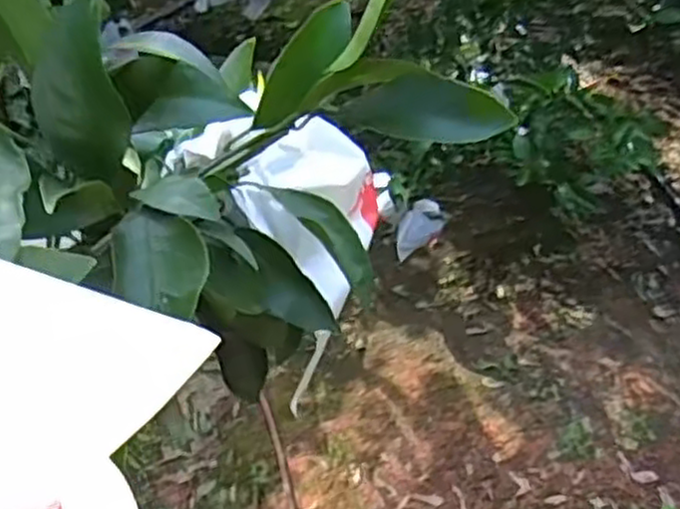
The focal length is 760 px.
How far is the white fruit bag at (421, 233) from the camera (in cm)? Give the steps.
Endpoints: (444, 211), (397, 259)
True size ~ 15.2 cm
Size in pixels = sqrt((444 - 397)**2 + (259 - 211)**2) = 67 px
Distance from the camera = focal length * true size / size in pixels = 760 * 15.2 / 67 = 172.4 cm
